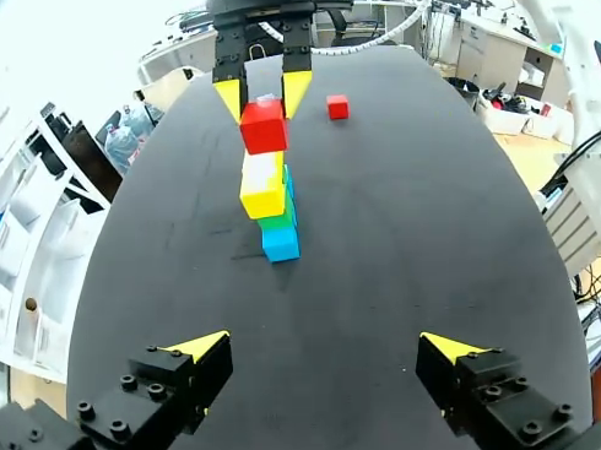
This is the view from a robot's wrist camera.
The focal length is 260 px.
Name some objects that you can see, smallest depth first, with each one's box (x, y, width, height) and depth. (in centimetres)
yellow block: [161, 330, 68, 33], 8.1 cm
yellow block: [421, 332, 70, 31], 8.2 cm
yellow block: [213, 80, 29, 44], 15.7 cm
yellow block: [282, 70, 31, 49], 16.0 cm
yellow block: [240, 151, 46, 68], 19.4 cm
green block: [258, 194, 38, 35], 23.3 cm
blue block: [262, 227, 38, 35], 24.1 cm
white box: [476, 94, 53, 41], 141.4 cm

